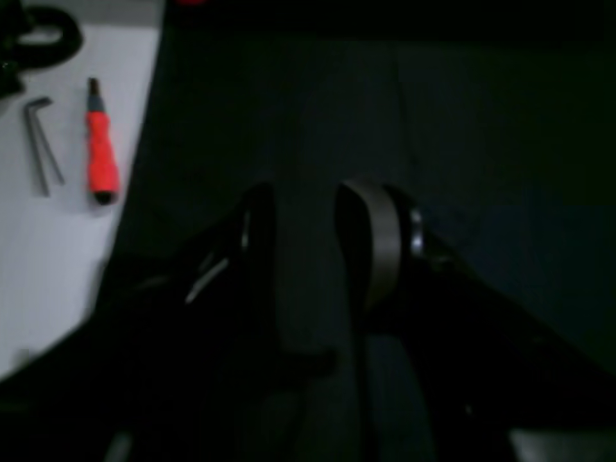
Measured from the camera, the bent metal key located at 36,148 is 28.4 cm away.
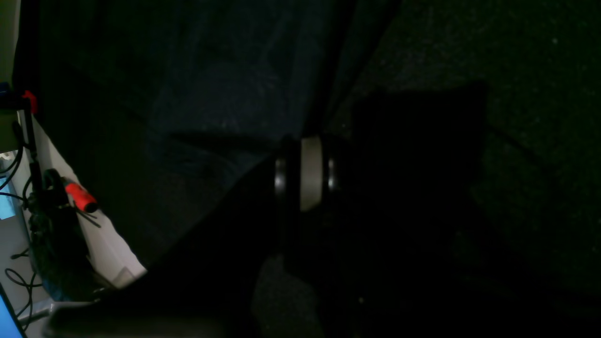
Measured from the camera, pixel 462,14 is 10.1 cm away.
